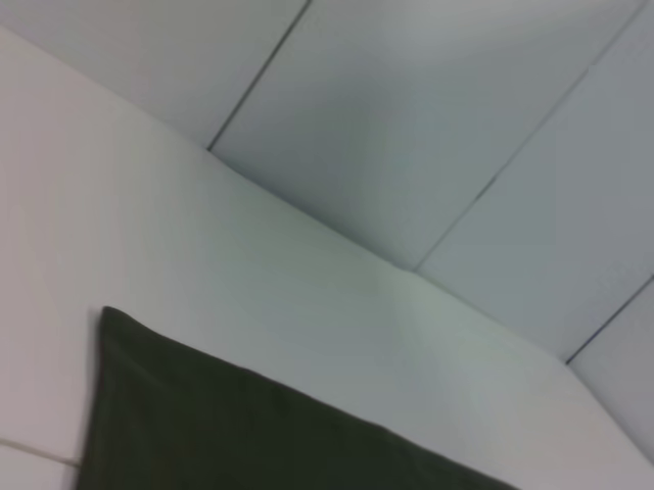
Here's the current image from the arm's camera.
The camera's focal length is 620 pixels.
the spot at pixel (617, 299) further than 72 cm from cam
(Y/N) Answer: Y
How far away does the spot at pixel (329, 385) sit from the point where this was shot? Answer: approx. 50.4 cm
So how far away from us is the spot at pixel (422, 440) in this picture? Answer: approx. 52.8 cm
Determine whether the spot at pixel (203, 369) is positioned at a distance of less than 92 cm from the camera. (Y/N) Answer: Y
